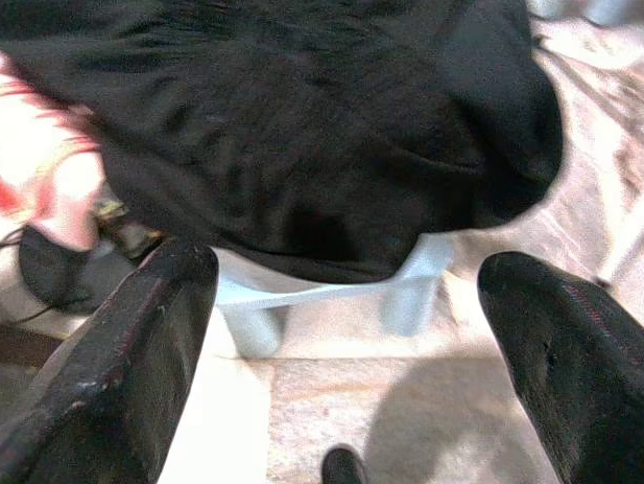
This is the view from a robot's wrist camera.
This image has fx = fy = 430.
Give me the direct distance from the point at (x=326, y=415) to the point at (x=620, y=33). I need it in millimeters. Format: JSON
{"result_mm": 1037}

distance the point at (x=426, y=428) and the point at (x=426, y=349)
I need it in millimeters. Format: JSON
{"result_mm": 122}

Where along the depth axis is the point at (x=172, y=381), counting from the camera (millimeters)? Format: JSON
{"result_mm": 73}

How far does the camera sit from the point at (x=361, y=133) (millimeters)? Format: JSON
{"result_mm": 152}

